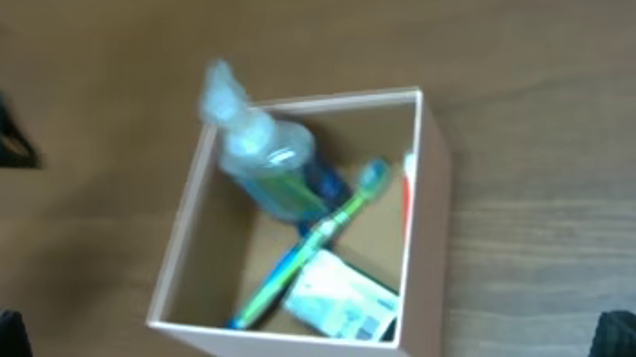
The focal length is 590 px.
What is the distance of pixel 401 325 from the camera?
1.191 ft

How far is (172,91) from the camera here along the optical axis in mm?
701

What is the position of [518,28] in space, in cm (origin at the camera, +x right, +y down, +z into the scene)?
(18.8, -14.2, 55.1)

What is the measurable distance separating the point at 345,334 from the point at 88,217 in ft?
1.14

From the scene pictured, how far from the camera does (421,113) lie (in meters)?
0.42

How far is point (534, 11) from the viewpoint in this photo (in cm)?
55.2

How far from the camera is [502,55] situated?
0.54 metres

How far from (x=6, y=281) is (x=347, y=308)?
41.6 cm

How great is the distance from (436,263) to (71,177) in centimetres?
46.0

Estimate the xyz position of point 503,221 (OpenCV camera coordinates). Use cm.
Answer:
(14.5, 3.3, 47.0)

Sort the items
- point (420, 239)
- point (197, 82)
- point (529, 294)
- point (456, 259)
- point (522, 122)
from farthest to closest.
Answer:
point (197, 82), point (522, 122), point (456, 259), point (529, 294), point (420, 239)

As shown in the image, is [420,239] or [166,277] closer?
[420,239]

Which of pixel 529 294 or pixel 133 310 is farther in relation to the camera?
pixel 133 310

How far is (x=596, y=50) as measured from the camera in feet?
1.67

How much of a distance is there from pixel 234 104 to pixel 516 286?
9.63 inches

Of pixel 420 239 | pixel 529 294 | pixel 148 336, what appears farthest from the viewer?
pixel 148 336

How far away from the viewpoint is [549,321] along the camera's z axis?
42.3 centimetres

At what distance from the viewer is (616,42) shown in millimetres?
503

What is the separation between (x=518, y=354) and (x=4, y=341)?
0.39 metres

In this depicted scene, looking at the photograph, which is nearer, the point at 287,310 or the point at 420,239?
the point at 420,239

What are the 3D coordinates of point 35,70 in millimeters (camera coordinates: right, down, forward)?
(-417, -160, 847)

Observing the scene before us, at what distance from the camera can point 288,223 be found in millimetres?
542

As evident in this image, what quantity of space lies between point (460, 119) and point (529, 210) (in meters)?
0.11
